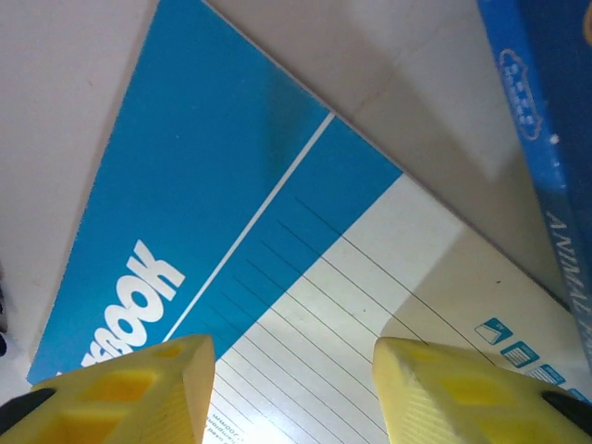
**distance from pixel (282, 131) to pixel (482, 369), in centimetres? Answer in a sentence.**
Taking depth into account, pixel (282, 131) and pixel (482, 369) are 6.3 centimeters apart.

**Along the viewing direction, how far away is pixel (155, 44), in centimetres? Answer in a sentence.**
Measured from the camera, pixel (155, 44) is 7.9 centimeters away.

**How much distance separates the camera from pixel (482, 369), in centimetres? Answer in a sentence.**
The camera's distance to pixel (482, 369) comes out to 7.2 centimeters.

